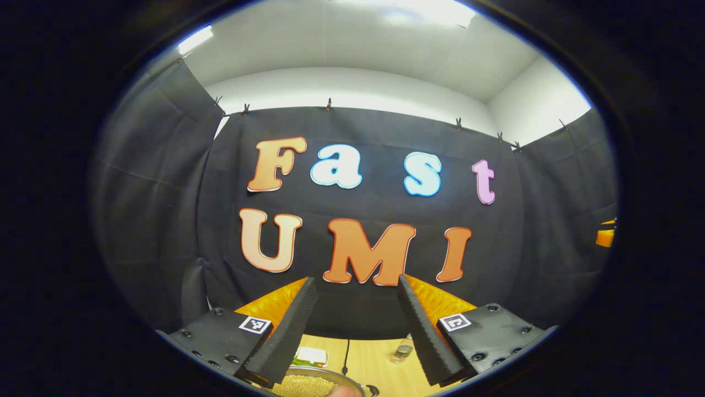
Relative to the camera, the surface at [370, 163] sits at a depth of 0.689 m.
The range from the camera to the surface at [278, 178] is 0.695 m.
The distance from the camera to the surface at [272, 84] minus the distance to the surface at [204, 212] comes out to 0.578 m.
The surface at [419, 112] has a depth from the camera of 1.191 m.
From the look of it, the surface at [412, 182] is 0.654 m from the camera.
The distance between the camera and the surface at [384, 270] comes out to 0.607 m.
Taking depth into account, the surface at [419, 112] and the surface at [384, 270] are 1.339 m apart.
